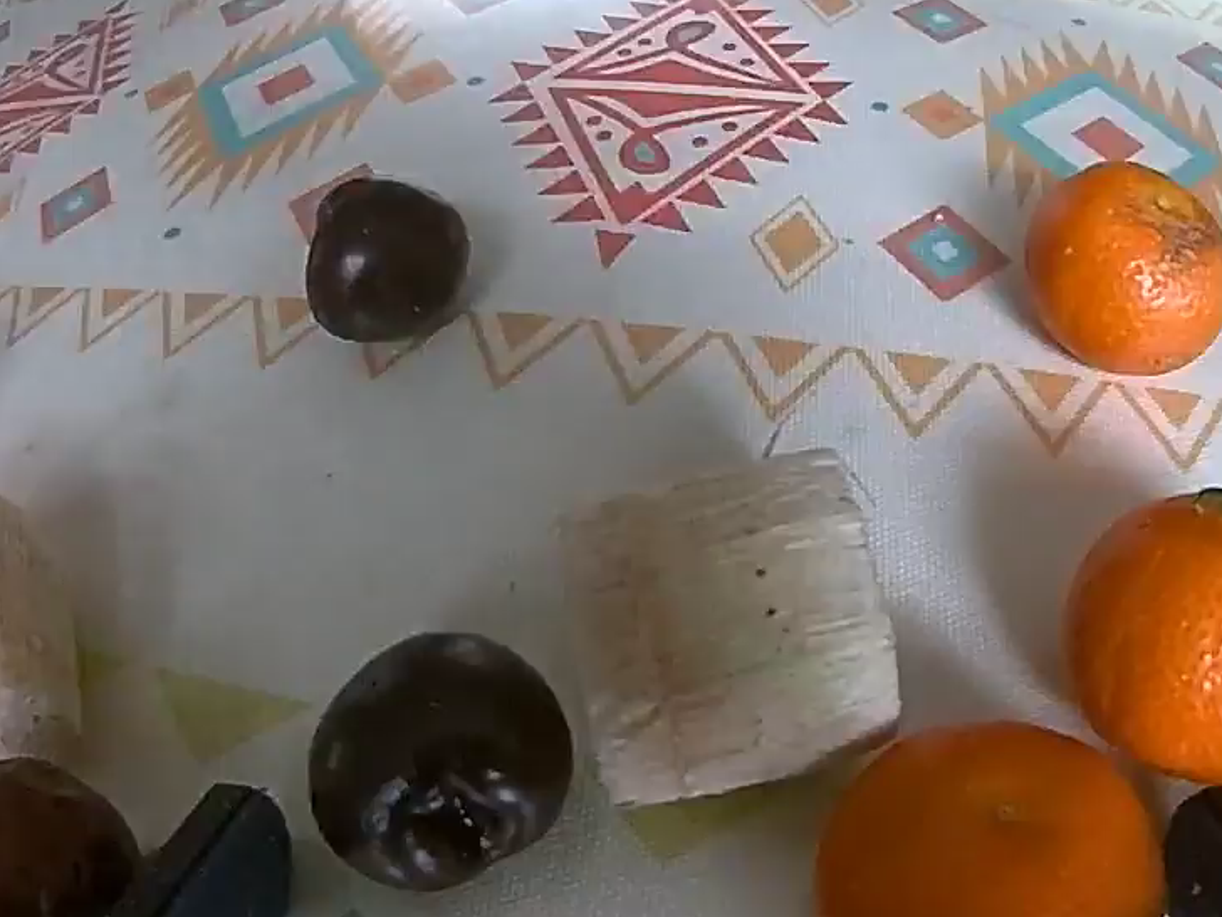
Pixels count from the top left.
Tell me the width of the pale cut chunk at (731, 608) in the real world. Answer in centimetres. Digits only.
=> 2.9
